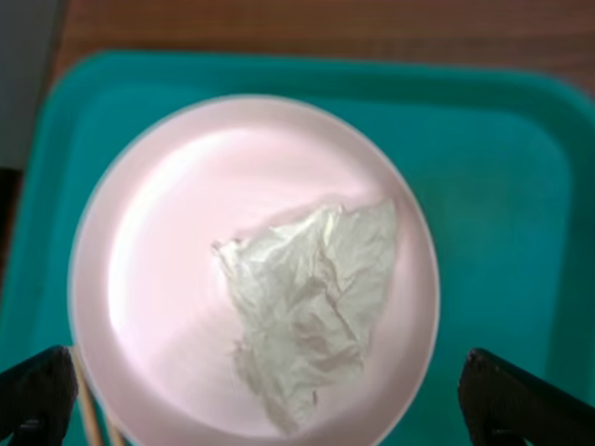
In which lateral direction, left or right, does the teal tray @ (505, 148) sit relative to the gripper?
Right.

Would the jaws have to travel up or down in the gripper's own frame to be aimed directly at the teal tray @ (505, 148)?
Up.

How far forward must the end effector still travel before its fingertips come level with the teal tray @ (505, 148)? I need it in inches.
5 in.

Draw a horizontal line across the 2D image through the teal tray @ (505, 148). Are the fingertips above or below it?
Below.

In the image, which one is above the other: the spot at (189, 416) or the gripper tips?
The gripper tips.

